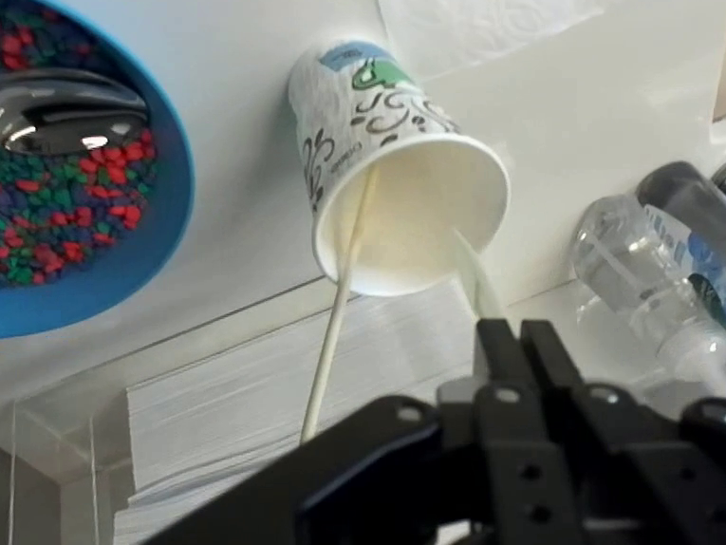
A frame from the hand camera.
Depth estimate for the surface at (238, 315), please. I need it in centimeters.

The distance between the lens and the surface at (238, 315) is 47 cm.

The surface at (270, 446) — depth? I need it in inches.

The estimated depth of the surface at (270, 446) from the camera is 17 in.

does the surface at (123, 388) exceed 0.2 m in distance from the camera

yes

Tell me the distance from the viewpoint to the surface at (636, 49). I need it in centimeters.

The camera is separated from the surface at (636, 49) by 41 cm.

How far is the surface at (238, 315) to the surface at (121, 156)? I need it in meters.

The straight-line distance between the surface at (238, 315) and the surface at (121, 156) is 0.17 m.

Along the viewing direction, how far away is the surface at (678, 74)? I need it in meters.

The distance between the lens and the surface at (678, 74) is 0.43 m.

